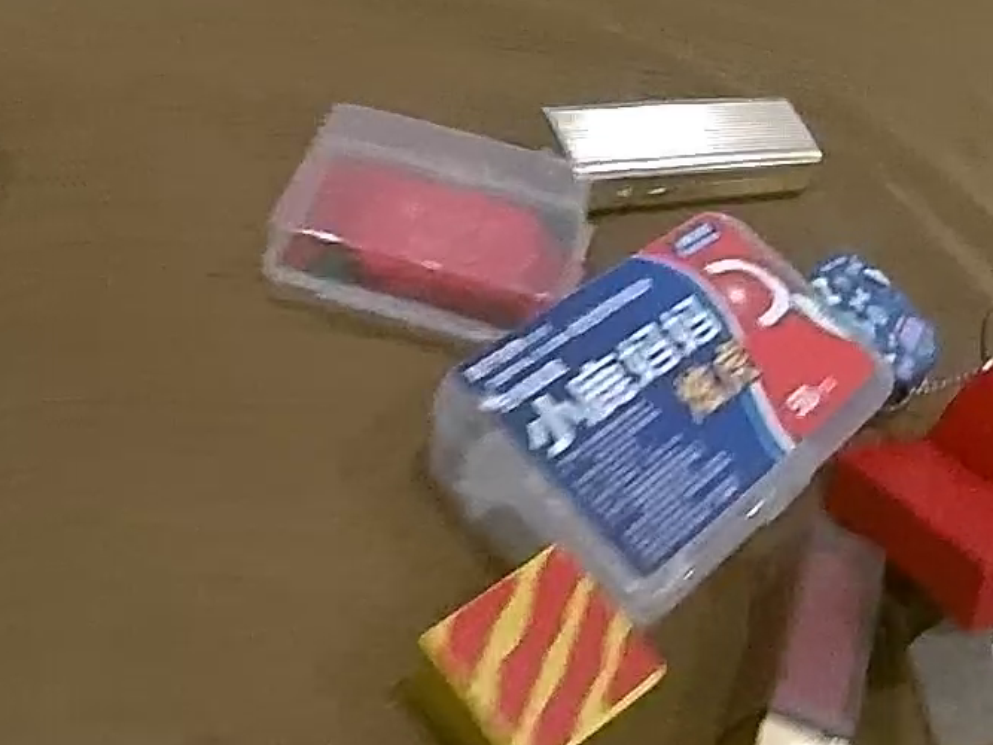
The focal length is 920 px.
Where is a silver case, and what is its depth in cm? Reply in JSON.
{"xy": [682, 149], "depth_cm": 23.3}
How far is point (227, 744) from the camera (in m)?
0.17
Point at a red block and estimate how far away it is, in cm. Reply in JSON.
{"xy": [978, 495], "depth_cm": 16.1}
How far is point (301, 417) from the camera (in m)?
0.20
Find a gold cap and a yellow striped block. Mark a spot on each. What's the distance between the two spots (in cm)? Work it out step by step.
Gold cap: pixel (797, 720), depth ≈ 15.3 cm
Yellow striped block: pixel (536, 683), depth ≈ 14.2 cm
Offset in the image plane ≈ 5.3 cm
Depth offset = 15.3 - 14.2 = 1.1 cm
Distance = sqrt(offset in the image plane^2 + depth offset^2) = sqrt(5.3^2 + 1.1^2) = 5.4 cm
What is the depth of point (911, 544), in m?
0.16
